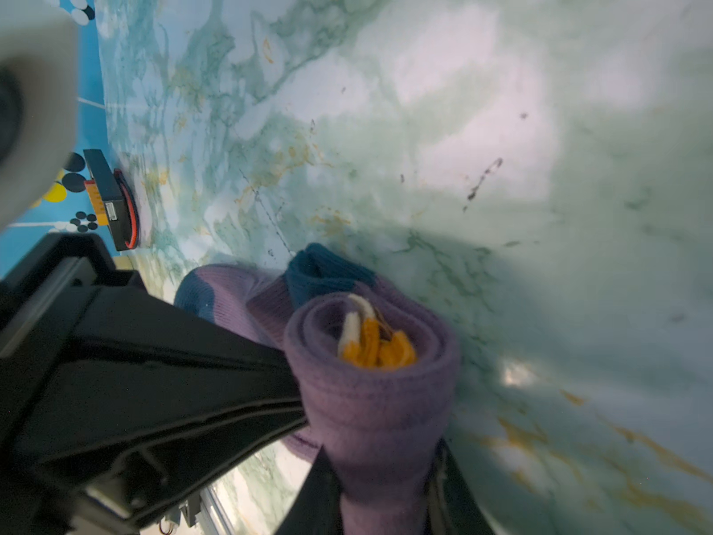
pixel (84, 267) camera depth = 11.3 centimetres
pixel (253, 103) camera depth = 15.1 centimetres
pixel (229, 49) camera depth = 16.2 centimetres
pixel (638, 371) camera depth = 5.6 centimetres
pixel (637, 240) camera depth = 5.4 centimetres
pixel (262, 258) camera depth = 16.4 centimetres
